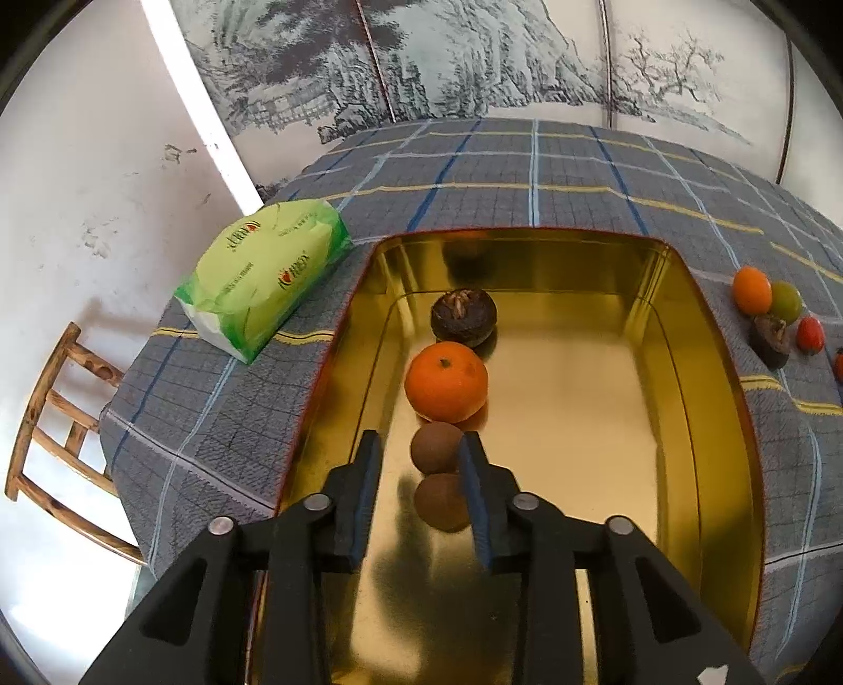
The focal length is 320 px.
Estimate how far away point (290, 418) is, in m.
0.171
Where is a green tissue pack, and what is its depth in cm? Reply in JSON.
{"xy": [264, 262], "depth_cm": 20.0}
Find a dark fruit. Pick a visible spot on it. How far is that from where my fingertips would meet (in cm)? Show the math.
Where the fingertips would meet: at (419, 442), depth ≈ 13.1 cm
Dark fruit: at (463, 317), depth ≈ 16.6 cm
Forward = object depth − fingertip depth = 16.6 − 13.1 = 3.5 cm
Right of the fingertips ≈ 2.3 cm
Down from the fingertips ≈ -5.6 cm
Distance = √(forward² + right² + down²) = √(3.5² + 2.3² + (-5.6)²) = 7.0 cm
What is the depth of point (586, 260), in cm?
16.6
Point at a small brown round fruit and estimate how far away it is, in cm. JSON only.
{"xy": [440, 502], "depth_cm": 11.7}
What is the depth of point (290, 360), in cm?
19.7
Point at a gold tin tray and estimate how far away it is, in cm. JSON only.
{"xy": [616, 408], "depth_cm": 14.2}
